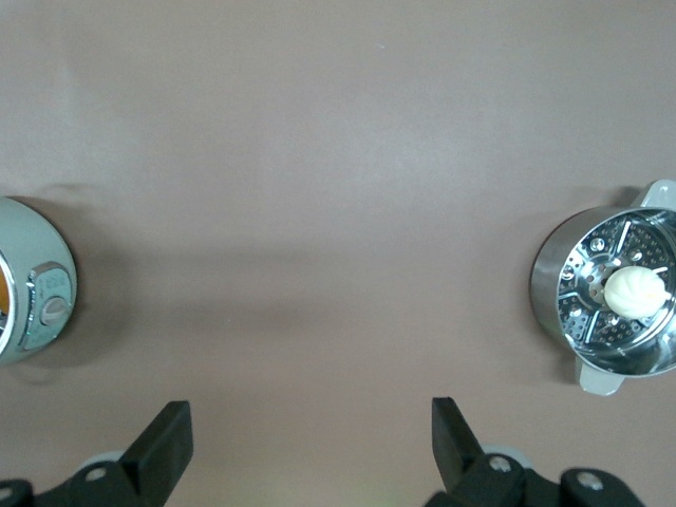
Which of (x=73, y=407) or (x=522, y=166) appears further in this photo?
(x=73, y=407)

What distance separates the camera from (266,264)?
0.623 m

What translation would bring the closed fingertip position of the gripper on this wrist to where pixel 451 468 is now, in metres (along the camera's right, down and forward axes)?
(0.046, 0.007, -0.036)

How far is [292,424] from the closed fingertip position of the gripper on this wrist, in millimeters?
546

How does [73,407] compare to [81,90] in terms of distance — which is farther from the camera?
[73,407]

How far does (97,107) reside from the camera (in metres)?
0.589

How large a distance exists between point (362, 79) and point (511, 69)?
8.43 inches

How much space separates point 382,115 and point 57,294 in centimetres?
52.1

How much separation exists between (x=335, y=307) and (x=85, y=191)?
1.361ft

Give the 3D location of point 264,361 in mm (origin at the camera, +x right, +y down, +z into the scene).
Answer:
(-120, 169, 646)

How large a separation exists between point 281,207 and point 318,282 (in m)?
0.126

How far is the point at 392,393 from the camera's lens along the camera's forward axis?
0.654m

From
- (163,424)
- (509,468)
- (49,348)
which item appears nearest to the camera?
(509,468)

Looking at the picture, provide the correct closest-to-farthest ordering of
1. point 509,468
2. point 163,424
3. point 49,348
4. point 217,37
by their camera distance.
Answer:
point 509,468 < point 163,424 < point 217,37 < point 49,348

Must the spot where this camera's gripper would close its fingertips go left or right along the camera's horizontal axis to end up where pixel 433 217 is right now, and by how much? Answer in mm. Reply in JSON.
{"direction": "right", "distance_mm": 150}

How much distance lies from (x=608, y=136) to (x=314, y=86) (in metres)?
0.438

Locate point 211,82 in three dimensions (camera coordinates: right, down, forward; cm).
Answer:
(-18.5, -24.8, 58.4)

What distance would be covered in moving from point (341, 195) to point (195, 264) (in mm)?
245

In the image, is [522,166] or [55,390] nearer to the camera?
[522,166]

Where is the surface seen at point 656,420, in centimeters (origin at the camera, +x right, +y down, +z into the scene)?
(51.6, 27.1, 66.1)

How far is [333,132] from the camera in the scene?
0.594 meters

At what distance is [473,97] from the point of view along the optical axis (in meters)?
0.587

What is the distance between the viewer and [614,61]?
579mm

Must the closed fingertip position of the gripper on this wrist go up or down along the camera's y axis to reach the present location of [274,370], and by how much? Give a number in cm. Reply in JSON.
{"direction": "down", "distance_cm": 12.3}

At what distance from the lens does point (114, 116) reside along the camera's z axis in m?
0.591

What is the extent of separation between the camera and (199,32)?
57.5 centimetres

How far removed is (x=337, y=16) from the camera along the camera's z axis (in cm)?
57.1
